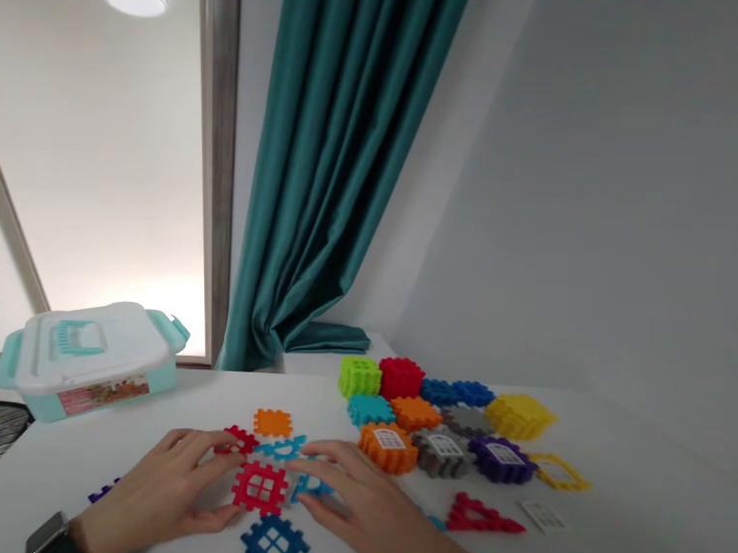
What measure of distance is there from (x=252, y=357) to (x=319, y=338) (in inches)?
11.19

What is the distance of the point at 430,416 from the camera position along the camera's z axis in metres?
0.48

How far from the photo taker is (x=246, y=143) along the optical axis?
0.84m

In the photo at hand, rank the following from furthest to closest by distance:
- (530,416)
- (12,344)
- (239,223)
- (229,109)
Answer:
(239,223) > (229,109) > (530,416) > (12,344)

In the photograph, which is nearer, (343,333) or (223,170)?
(223,170)

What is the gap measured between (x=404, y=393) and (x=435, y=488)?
0.15m

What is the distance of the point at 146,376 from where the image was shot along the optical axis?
1.199 feet

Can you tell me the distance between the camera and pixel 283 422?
16.44 inches

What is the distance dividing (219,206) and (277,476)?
911 millimetres

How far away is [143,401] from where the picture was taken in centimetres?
36.7

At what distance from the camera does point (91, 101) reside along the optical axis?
803 millimetres

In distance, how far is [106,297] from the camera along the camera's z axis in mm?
1031

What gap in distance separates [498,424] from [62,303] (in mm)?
1497

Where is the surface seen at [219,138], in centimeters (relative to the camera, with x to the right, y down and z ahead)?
(-40.2, -52.5, 81.0)

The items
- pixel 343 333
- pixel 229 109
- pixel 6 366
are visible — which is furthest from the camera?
pixel 343 333

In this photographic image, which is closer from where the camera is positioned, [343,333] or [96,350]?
[96,350]

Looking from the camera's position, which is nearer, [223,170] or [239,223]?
[223,170]

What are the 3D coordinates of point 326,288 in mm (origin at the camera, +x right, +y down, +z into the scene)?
(-138, 55, 1082)

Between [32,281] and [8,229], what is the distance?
28.8 centimetres

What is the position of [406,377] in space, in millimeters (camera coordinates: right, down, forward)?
(52, 207, 521)

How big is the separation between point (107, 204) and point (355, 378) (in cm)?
115.4

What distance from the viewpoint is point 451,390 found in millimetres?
580

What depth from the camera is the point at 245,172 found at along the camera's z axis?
0.88 metres
